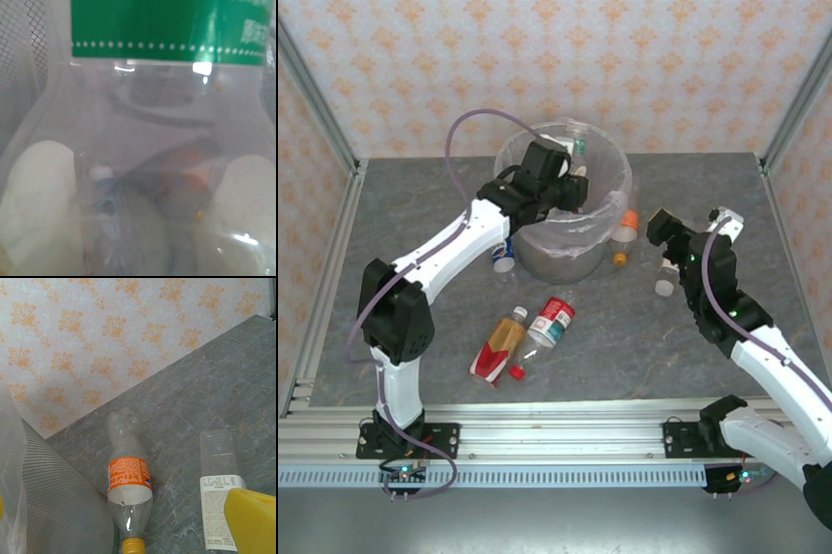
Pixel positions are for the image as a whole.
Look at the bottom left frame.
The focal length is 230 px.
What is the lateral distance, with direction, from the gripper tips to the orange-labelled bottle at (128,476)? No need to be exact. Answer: 2 cm right
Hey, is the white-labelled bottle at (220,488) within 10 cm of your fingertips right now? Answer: no
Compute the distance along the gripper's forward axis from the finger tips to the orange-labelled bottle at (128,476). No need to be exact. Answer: 19 cm
